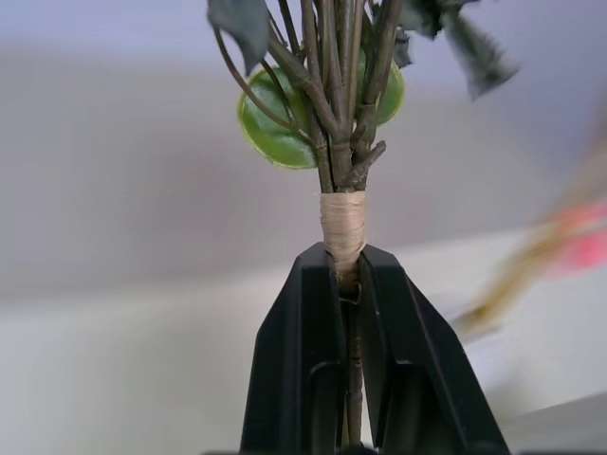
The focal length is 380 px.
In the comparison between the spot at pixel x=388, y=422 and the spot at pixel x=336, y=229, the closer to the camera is the spot at pixel x=388, y=422.
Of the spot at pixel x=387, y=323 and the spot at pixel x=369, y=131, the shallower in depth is the spot at pixel x=387, y=323.
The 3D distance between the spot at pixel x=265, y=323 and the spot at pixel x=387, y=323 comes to 0.023 m.
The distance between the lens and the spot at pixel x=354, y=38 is 0.080 m.
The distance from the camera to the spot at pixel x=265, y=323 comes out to 0.071 m.
